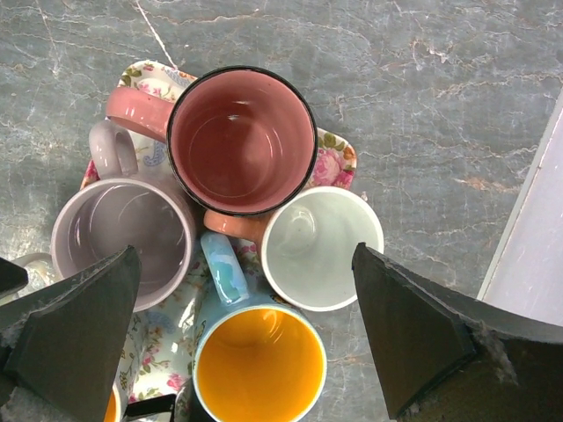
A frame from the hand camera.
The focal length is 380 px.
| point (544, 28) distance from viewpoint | 38.4 cm. |
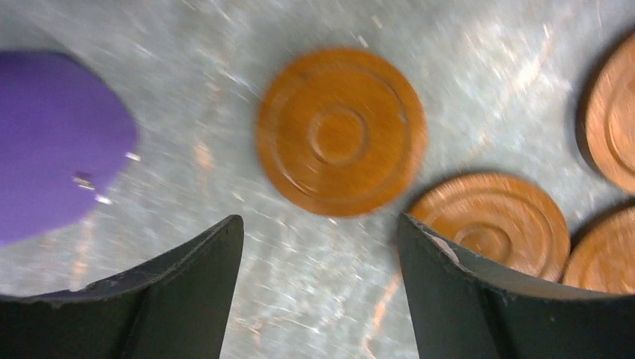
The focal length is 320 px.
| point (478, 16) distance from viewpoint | 18.5 cm. |
